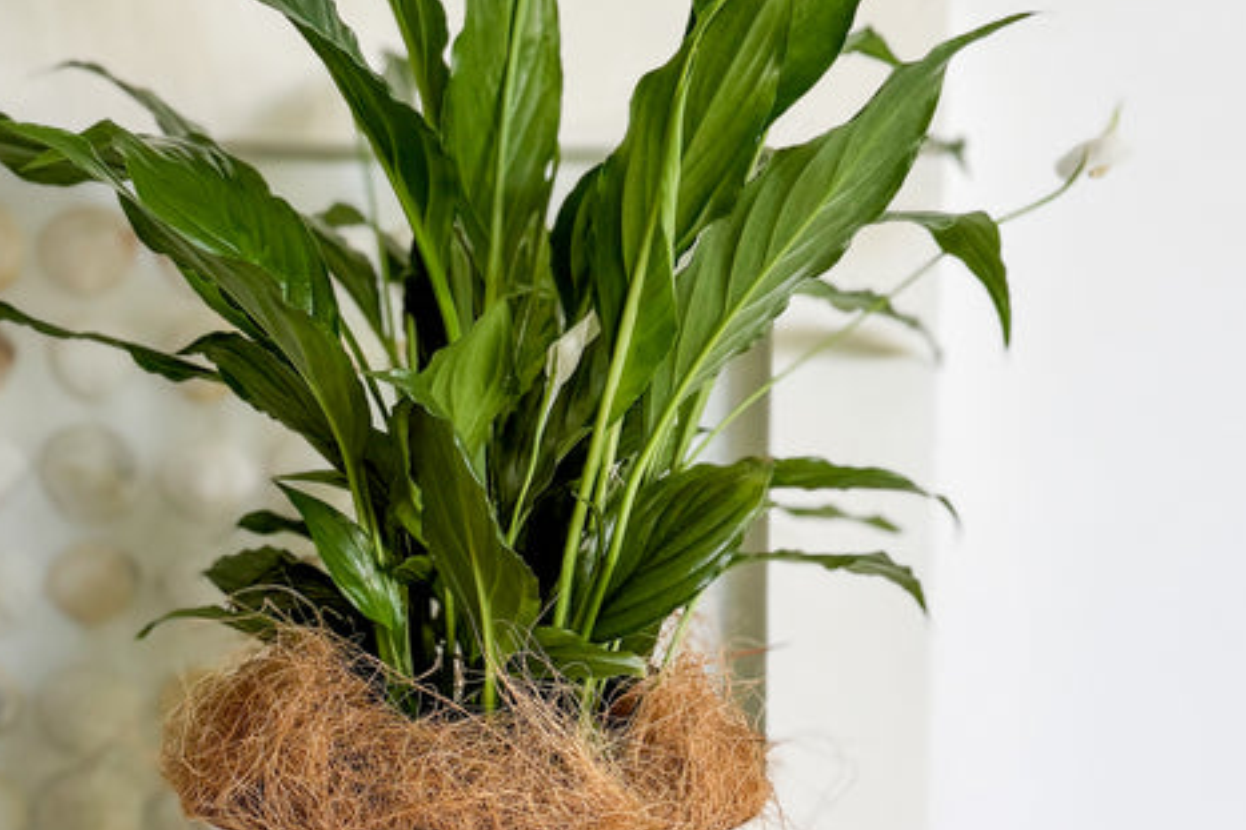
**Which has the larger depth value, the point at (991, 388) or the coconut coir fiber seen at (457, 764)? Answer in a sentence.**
Comparing the point at (991, 388) with the coconut coir fiber seen at (457, 764), the object at greater depth is the point at (991, 388).

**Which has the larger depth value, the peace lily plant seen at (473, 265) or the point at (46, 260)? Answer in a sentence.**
Comparing the peace lily plant seen at (473, 265) with the point at (46, 260), the object at greater depth is the point at (46, 260).

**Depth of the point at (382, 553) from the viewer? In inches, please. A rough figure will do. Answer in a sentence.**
Along the camera's viewing axis, the point at (382, 553) is 27 in out.

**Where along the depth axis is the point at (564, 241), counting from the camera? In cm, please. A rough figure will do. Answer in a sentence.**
In this image, the depth of the point at (564, 241) is roughly 70 cm.

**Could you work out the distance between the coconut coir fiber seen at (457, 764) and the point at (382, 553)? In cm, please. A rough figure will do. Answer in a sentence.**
Taking depth into account, the coconut coir fiber seen at (457, 764) and the point at (382, 553) are 7 cm apart.

